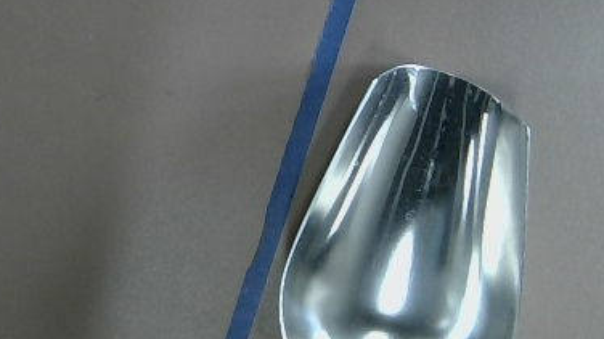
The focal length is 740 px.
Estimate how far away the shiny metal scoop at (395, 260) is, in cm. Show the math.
Real size ≈ 9.9 cm
Endpoints: (291, 252), (520, 270)
Size in pixels = √((520 - 291)² + (270 - 252)²) = 230 px
Depth = focal length × real size / size in pixels = 740 × 9.9 / 230 = 31.9 cm
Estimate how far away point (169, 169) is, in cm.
34.0
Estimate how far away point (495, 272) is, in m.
0.319
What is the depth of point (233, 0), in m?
0.334
